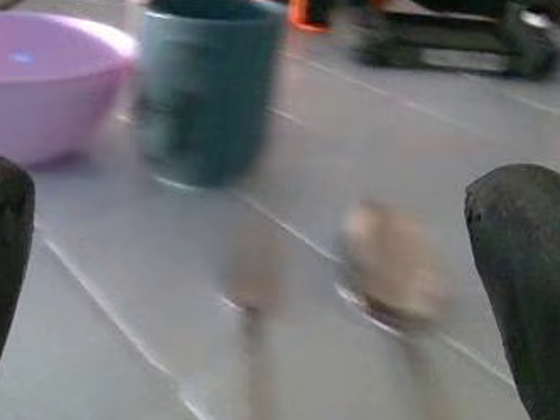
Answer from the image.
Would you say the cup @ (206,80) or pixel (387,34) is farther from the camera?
pixel (387,34)
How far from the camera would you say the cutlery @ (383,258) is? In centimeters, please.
30 cm
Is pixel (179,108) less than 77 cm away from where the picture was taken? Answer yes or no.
yes
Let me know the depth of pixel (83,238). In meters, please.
0.31 m
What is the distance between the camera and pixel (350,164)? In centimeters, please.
42 cm
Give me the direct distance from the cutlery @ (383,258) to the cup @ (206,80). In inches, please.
5 in
